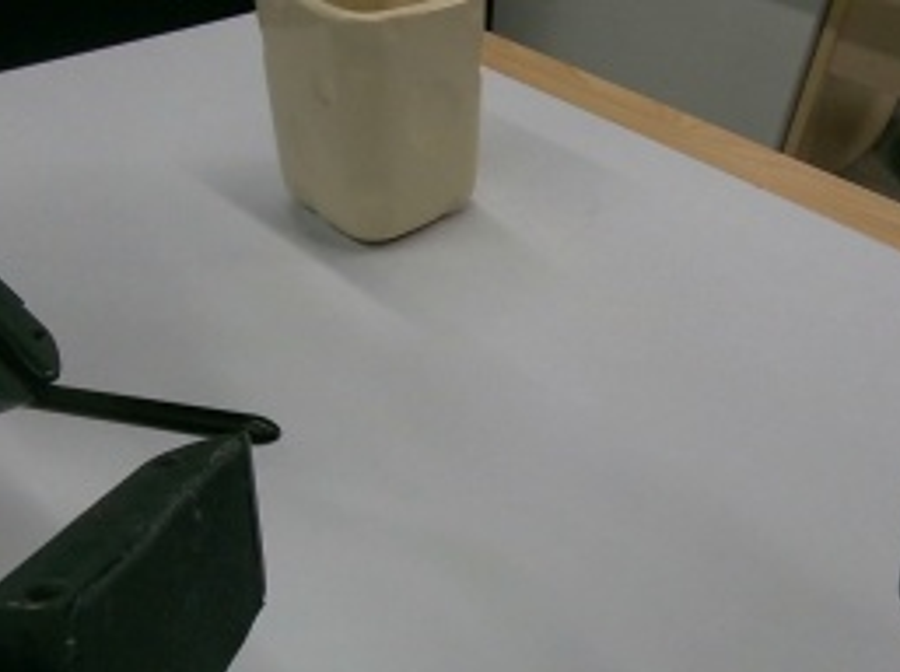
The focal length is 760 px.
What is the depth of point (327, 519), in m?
0.258
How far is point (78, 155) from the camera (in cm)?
41.5
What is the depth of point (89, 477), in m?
0.263
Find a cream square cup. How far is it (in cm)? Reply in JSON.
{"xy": [372, 106], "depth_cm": 31.8}
